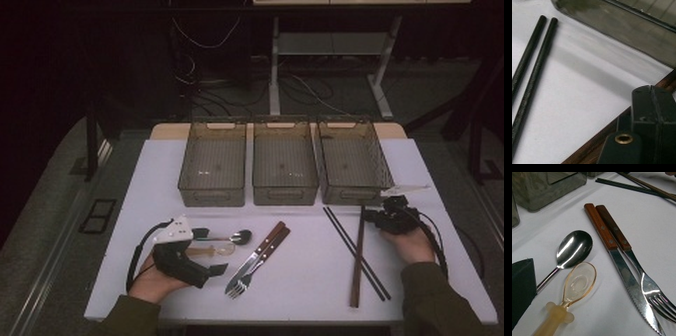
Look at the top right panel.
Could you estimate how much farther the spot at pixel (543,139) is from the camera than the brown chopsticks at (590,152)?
Relative to the camera, the spot at pixel (543,139) is deeper than the brown chopsticks at (590,152) by 2.6 centimeters.

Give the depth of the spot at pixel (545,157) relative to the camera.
The range from the camera to the spot at pixel (545,157) is 11.0 centimeters.

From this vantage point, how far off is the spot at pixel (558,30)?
Relative to the camera, the spot at pixel (558,30) sits at a depth of 14.8 centimeters.

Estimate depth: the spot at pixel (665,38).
The distance between the camera and the spot at pixel (665,38) comes out to 10.2 centimeters.

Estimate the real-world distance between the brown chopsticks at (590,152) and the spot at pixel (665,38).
The segment joining the brown chopsticks at (590,152) and the spot at pixel (665,38) has a length of 6.2 centimeters.

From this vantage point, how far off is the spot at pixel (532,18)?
The camera depth at the spot at pixel (532,18) is 15.7 centimeters.

